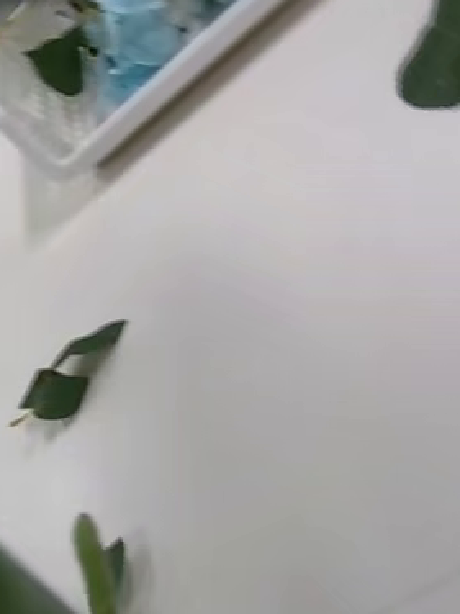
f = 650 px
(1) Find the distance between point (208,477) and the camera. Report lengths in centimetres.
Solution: about 36.9 cm
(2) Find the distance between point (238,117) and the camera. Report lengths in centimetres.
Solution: about 57.3 cm
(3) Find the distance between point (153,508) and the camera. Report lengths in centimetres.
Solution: about 37.9 cm
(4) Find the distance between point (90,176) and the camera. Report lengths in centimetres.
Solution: about 68.6 cm
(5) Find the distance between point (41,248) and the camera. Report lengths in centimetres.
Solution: about 66.4 cm
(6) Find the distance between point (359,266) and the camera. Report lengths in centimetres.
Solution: about 39.5 cm
